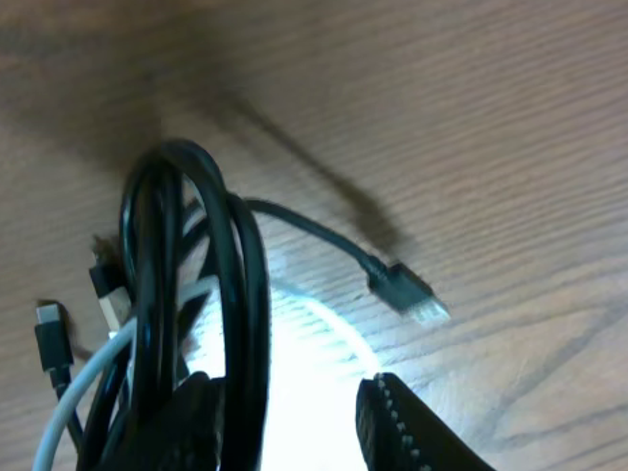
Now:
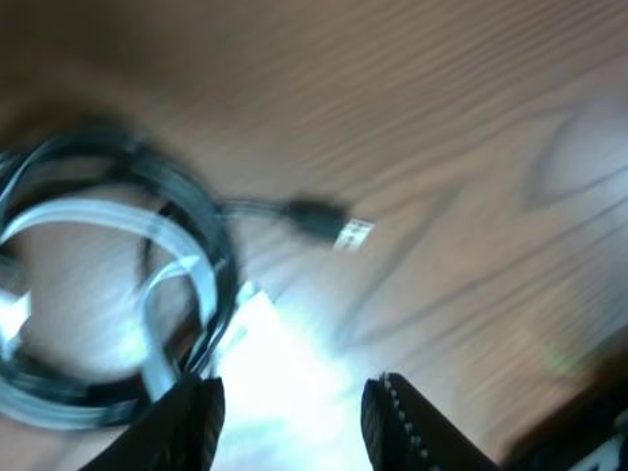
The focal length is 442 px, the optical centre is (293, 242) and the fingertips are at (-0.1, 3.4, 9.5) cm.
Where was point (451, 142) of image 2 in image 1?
out of view
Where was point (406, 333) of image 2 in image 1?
[547, 444]
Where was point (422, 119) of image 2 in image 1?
[612, 225]
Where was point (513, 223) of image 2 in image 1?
out of view
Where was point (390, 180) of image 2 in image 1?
[564, 283]
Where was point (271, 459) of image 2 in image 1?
out of view
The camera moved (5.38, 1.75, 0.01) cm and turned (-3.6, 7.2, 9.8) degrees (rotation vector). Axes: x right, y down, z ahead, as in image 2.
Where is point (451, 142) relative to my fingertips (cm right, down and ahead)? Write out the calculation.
In image 1: out of view, so can't triangulate
Estimated depth ~ 23.0 cm
Right of the camera = (x - centre x) * depth / focal length = (451 - 293) * 23.0 / 442 = 8.2 cm
Down from the camera = (y - centre y) * depth / focal length = (142 - 242) * 23.0 / 442 = -5.2 cm
From the fingertips = (right, down, depth) - fingertips = (8.2, -5.2, 23.0) - (-0.1, 3.4, 9.5) = (8.3, -8.6, 13.5) cm
Between the fingers? no
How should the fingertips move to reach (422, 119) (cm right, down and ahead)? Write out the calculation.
In image 1: (612, 225)
Lens distortion: small
With the camera's turn undone = (612, 225) rotated by (3.6, -7.2, -9.8) degrees = (527, 154)
Parallax in x = 527 - 422 = 105 px
Pixels from centre = 527 - 293 = 234 px
Depth = (focal length * move right - pixels from centre * move ahead) / parallax = (442 * 5.38 - 234 * 0.01) / 105 = (2377.96 - 2.34) / 105 = 2375.62 / 105 = 22.6 cm
Right of the camera = (x - centre x) * depth / focal length = (422 - 293) * 22.6 / 442 = 6.6 cm
Down from the camera = (y - centre y) * depth / focal length = (119 - 242) * 22.6 / 442 = -6.3 cm
From the fingertips = (right, down, depth) - fingertips = (6.6, -6.3, 22.6) - (-0.1, 3.4, 9.5) = (6.7, -9.7, 13.1) cm
Between the fingers? no
